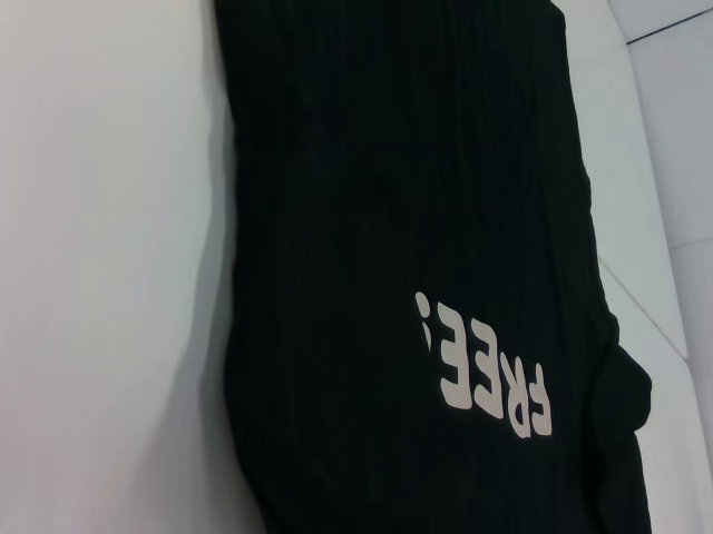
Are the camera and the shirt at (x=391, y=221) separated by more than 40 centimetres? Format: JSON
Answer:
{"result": false}
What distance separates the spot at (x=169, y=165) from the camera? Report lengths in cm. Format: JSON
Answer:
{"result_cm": 22.5}
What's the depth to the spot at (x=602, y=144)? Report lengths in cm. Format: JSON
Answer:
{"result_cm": 79.8}
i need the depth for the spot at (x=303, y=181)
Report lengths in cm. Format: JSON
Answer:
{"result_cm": 26.8}
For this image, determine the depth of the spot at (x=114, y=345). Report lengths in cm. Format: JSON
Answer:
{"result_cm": 19.0}
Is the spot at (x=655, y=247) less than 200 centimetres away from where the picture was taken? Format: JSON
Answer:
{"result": true}
